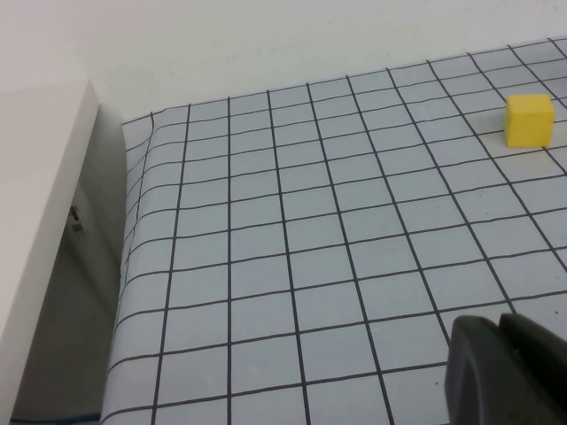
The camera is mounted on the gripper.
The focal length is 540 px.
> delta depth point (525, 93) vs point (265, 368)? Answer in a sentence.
I'd say 24.2 centimeters.
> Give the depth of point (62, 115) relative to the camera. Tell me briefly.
About 63.5 centimeters.
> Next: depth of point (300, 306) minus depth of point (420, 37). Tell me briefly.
Roughly -27.7 centimeters.
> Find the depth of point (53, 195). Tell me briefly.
52.1 centimeters, roughly.
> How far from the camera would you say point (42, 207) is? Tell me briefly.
About 49.6 centimeters.
